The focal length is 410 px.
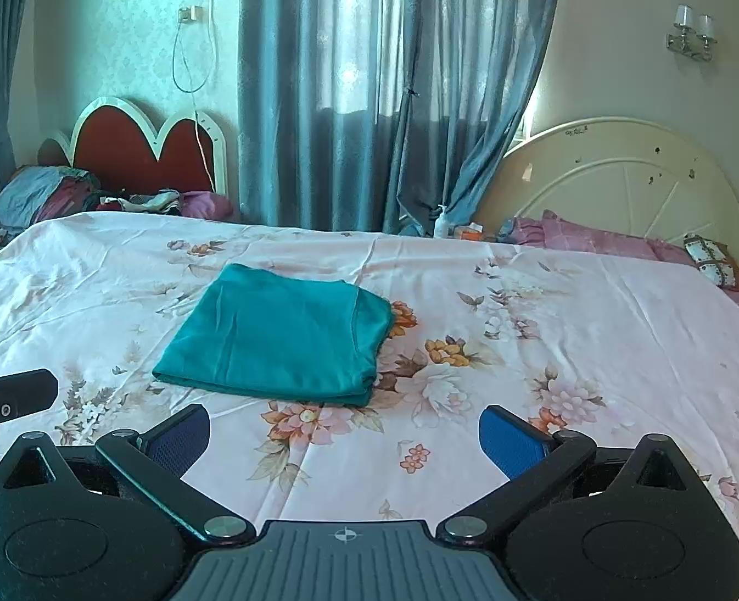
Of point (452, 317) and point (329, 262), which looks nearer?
point (452, 317)

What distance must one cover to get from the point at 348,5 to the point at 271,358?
1.626 meters

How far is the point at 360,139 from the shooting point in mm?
1658

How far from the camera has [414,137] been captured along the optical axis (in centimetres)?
164.2

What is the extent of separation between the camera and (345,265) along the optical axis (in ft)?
2.209

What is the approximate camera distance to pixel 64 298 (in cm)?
50.9

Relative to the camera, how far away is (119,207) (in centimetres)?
140.5

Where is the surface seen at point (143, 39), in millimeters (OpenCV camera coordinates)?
(-1092, -1307, 1470)

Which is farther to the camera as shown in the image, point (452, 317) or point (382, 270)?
point (382, 270)

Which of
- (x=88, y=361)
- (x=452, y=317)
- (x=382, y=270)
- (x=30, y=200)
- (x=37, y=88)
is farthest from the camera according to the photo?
(x=37, y=88)

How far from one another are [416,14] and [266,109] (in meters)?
0.772

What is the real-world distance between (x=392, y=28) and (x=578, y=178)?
1055mm

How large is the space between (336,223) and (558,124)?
1.130 m

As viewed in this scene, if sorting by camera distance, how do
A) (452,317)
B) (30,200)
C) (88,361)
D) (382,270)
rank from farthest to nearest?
1. (30,200)
2. (382,270)
3. (452,317)
4. (88,361)

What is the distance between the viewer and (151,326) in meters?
0.477

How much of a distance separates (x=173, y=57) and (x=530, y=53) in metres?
1.624

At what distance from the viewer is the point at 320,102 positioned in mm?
1606

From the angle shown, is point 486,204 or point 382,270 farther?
point 486,204

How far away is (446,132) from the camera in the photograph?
5.399ft

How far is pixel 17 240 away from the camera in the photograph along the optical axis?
0.631 m

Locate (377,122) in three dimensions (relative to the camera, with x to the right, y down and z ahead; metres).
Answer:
(0.041, -0.760, 1.613)

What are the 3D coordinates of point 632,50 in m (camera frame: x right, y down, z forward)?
(1.221, -1.141, 1.303)

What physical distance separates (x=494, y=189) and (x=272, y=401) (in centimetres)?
159.6
